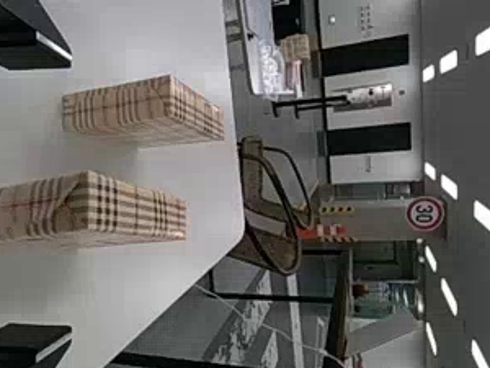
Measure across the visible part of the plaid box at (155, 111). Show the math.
Physical span ≈ 12.8 cm
Endpoints: (63, 119), (215, 106)
Span in pixels = sqrt((215 - 63)^2 + (119 - 106)^2) = 153 px
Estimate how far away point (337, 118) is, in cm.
968.6
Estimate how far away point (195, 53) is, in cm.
54.0
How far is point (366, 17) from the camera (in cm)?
890.2
